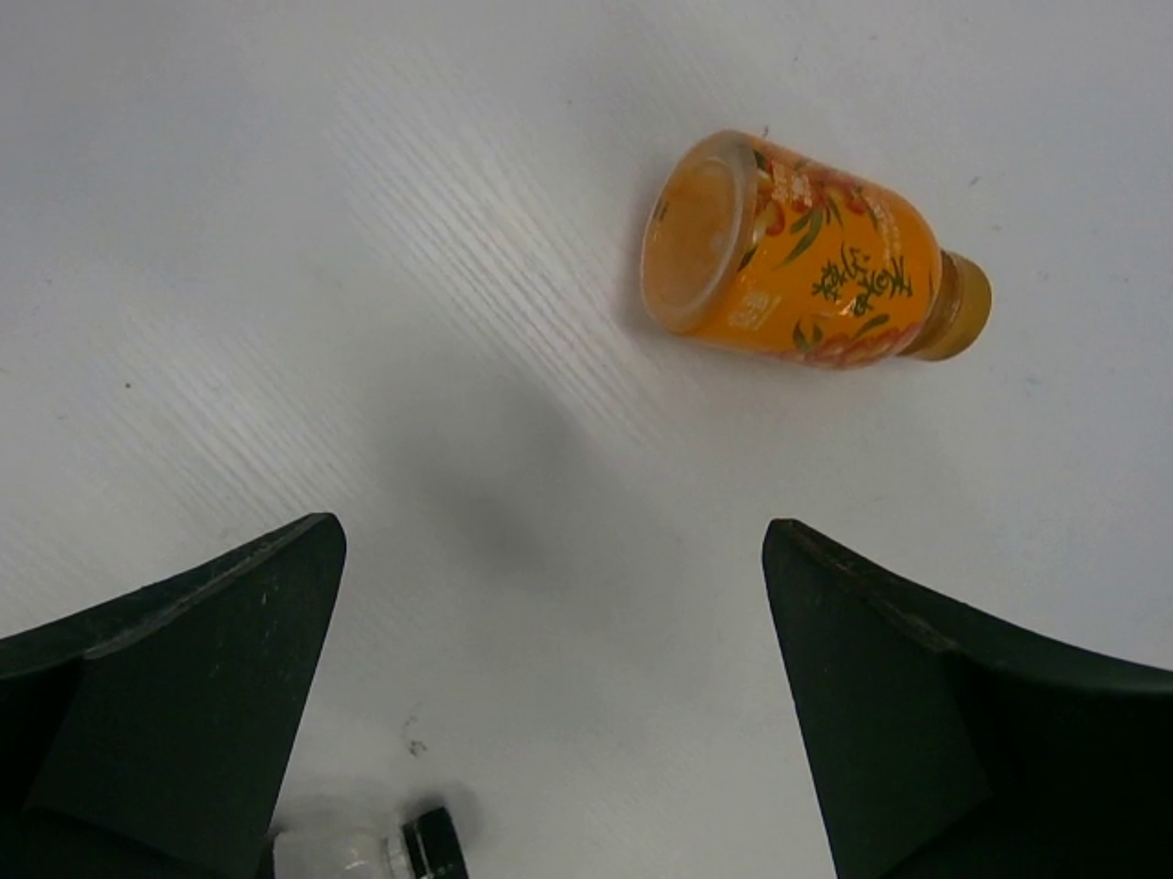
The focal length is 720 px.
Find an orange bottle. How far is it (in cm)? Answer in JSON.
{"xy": [798, 257], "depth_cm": 19.8}
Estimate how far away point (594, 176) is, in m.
0.25
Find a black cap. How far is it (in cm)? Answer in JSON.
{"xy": [438, 846], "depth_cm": 26.0}
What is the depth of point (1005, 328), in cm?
28.9
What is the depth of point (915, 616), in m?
0.09
